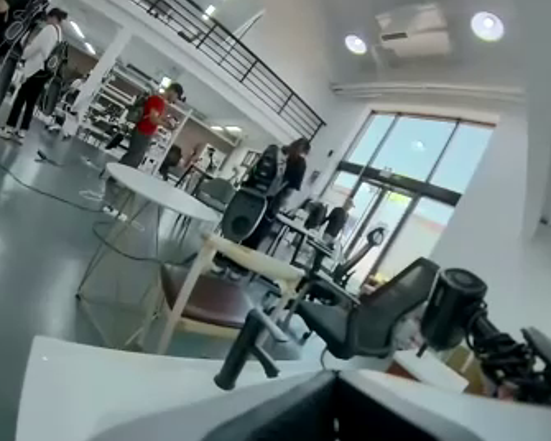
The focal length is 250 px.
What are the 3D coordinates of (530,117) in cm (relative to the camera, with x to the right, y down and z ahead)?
(180.7, -85.0, 120.3)

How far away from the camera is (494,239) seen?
2.828 m

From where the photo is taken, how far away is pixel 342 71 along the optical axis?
242.07 inches

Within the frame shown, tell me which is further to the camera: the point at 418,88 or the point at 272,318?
the point at 418,88

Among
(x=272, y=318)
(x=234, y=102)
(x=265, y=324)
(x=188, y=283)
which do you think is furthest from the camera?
(x=234, y=102)

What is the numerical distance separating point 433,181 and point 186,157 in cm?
567.8

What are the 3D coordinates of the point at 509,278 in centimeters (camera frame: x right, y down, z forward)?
(324.7, 75.5, 248.2)

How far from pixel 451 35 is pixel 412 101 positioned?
1.698 m

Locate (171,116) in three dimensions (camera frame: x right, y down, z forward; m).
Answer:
(-2.277, -2.264, 5.276)

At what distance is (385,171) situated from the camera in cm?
512.8

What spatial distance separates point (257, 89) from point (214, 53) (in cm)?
123.5

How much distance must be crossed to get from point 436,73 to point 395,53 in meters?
1.081

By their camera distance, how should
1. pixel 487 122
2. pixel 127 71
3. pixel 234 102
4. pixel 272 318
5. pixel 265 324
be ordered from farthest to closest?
1. pixel 234 102
2. pixel 127 71
3. pixel 487 122
4. pixel 272 318
5. pixel 265 324

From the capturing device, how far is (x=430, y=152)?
14.835 ft

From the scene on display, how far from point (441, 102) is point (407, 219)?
8.726 feet

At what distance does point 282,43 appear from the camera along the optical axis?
17.530 ft

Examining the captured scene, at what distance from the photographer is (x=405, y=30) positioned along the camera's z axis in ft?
11.776

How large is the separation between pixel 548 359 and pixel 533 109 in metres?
2.066

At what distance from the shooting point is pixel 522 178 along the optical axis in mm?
2751

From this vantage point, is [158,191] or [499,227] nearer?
[158,191]

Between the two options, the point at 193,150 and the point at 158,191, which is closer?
the point at 158,191

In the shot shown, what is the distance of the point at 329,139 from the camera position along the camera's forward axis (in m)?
6.335

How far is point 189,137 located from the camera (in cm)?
617.5
